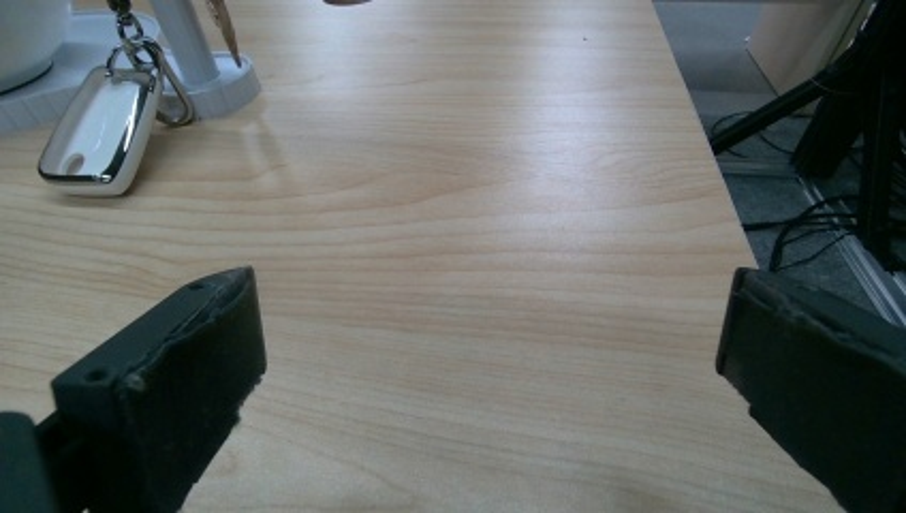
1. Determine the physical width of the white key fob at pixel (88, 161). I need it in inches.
~1.7in
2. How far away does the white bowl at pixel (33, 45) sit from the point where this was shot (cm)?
~25.5cm
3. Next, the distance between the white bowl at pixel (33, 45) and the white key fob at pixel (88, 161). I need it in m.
~0.119m
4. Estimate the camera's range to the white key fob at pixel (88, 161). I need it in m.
~0.199m
